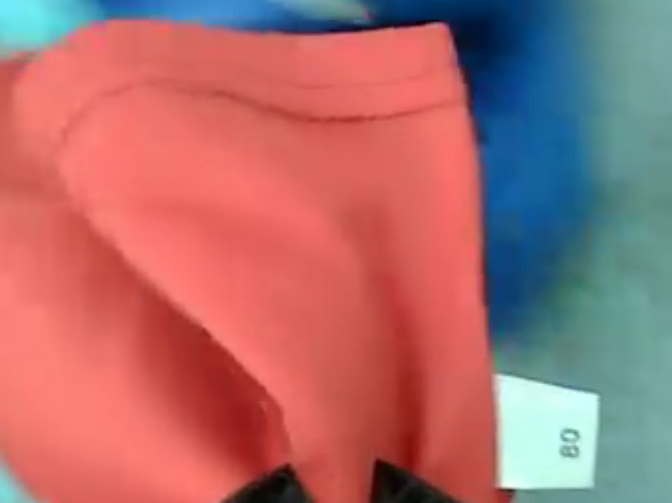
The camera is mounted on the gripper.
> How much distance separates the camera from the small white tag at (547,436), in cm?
26.3 cm from the camera.
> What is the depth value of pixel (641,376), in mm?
I'd estimate 259 mm.
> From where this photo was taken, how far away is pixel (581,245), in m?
Maybe 0.262 m.
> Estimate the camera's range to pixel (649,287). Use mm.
Maybe 260 mm.
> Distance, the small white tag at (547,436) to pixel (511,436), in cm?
Around 1.1 cm, point to point.
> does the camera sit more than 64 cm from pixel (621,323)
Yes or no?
no
